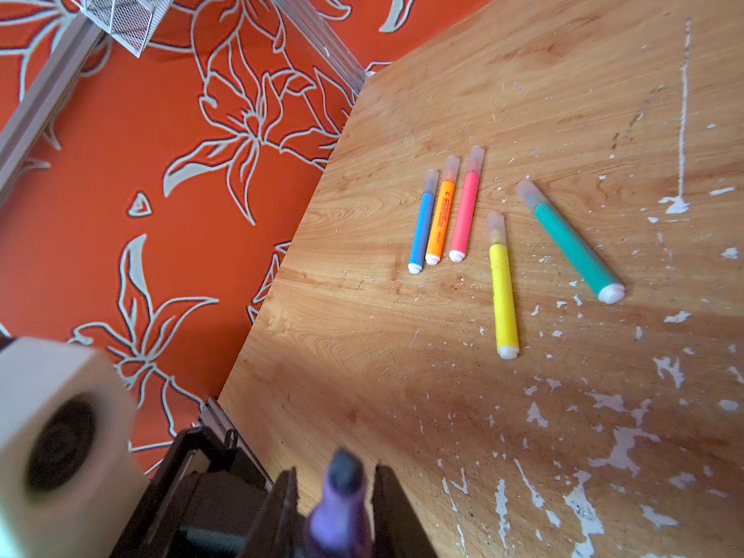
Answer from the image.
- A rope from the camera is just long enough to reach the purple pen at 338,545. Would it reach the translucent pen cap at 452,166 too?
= no
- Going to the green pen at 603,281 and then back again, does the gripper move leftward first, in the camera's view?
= no
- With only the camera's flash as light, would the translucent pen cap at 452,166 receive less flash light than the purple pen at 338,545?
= yes
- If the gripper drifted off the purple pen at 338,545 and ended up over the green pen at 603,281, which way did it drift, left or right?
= right
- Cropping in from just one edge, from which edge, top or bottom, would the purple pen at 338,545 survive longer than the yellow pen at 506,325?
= top
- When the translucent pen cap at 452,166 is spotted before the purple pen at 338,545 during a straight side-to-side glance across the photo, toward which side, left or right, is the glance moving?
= left
